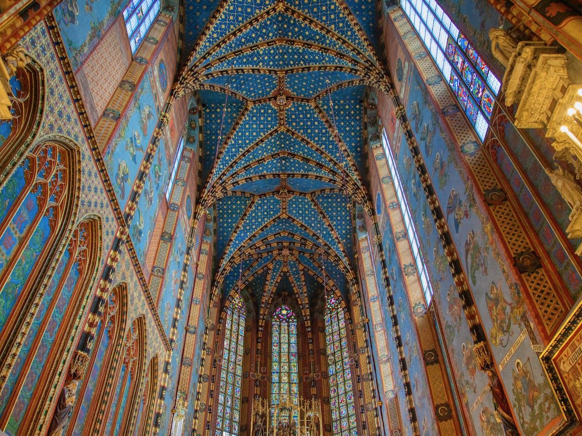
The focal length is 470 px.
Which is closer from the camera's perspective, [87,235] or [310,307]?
[87,235]

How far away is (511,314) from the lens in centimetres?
751

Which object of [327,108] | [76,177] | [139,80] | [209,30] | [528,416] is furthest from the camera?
[327,108]

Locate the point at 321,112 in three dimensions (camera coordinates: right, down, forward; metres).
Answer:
(1.21, -4.28, 19.09)

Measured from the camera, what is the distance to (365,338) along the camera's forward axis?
70.4 feet

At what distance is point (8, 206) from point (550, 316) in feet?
26.7

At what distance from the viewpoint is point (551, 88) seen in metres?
5.64

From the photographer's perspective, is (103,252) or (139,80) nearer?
(103,252)

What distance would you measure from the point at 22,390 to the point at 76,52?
6154 mm

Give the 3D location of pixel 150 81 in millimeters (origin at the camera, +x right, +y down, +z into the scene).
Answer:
(-3861, -3768, 12936)

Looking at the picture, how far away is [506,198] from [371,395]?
14.0m

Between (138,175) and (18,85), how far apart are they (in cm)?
478

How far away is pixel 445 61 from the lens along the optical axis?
11.2 m

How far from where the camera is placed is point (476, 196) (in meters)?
8.65

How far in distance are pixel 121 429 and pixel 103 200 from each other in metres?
5.80

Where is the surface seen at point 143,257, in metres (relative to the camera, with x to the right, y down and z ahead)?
(-4.02, 1.07, 12.82)

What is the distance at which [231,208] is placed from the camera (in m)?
22.3

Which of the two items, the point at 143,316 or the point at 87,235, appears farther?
the point at 143,316

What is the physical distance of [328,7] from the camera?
15933 millimetres

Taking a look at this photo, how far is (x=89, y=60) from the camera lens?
959cm

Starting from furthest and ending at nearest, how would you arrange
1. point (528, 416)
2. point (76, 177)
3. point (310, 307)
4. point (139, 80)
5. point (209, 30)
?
1. point (310, 307)
2. point (209, 30)
3. point (139, 80)
4. point (76, 177)
5. point (528, 416)

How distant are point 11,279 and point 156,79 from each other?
25.8ft

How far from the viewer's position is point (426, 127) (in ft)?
38.6
